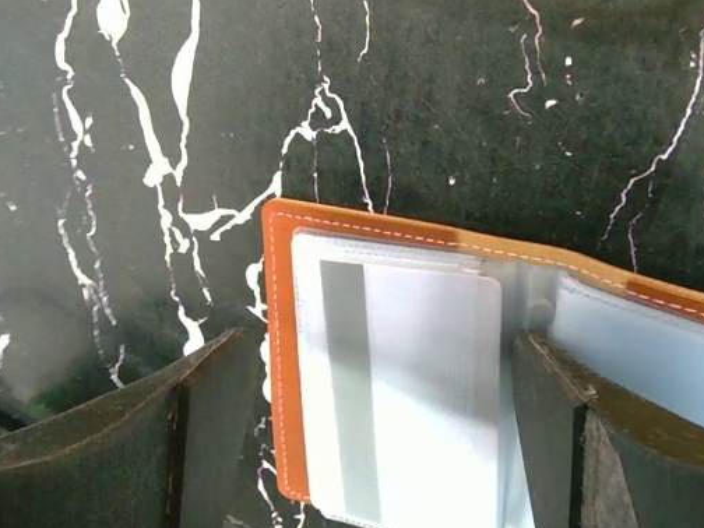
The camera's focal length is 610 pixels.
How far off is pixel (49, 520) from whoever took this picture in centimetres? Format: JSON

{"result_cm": 6.7}

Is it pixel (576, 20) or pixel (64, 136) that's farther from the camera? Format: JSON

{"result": "pixel (64, 136)"}

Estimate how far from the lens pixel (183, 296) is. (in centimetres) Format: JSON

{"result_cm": 20.9}

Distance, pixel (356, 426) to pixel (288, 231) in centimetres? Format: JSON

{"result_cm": 6.0}

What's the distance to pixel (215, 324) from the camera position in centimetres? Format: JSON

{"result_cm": 20.6}

